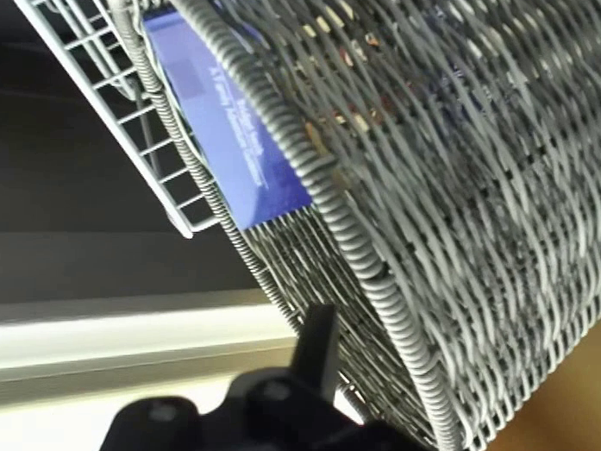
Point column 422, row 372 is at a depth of 189 millimetres.
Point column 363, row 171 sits 183 millimetres from the camera.
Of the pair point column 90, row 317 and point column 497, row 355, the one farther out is point column 90, row 317.
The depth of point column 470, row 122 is 201 millimetres.
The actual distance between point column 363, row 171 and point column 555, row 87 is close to 84 millimetres.
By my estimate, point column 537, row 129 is 209 millimetres from the camera.
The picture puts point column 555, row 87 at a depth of 214 millimetres.
